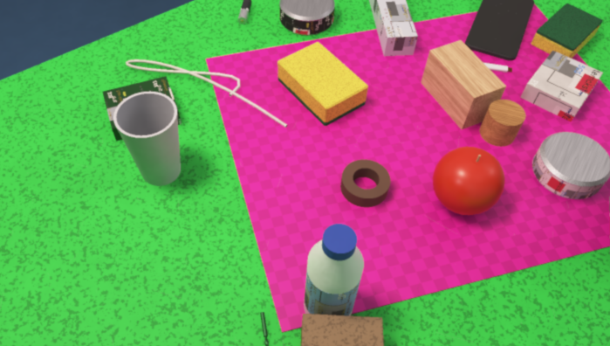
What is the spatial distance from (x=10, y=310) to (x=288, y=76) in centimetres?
44.2

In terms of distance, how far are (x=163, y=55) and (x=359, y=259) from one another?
0.482m

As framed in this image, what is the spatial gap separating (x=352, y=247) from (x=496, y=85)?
0.364 metres

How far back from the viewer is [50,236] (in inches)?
25.10

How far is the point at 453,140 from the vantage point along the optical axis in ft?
2.448

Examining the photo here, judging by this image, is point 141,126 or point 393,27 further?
point 393,27

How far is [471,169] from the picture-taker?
625 millimetres

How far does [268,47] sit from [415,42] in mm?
218

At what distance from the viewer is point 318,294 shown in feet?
1.735

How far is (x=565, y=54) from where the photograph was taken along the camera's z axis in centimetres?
83.7

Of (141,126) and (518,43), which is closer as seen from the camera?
(141,126)

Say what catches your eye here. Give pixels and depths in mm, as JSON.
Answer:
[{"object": "box", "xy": [391, 13], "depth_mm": 845}, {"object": "cup", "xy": [154, 148], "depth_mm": 618}, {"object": "sponge", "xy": [566, 31], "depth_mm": 846}]

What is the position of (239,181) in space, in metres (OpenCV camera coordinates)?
(-0.082, 0.010, 0.695)

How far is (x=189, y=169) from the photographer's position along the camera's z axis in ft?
2.309

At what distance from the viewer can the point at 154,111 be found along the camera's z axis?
0.658 m

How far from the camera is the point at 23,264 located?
61.5 centimetres

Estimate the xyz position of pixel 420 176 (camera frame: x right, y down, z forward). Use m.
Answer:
(0.145, 0.004, 0.708)
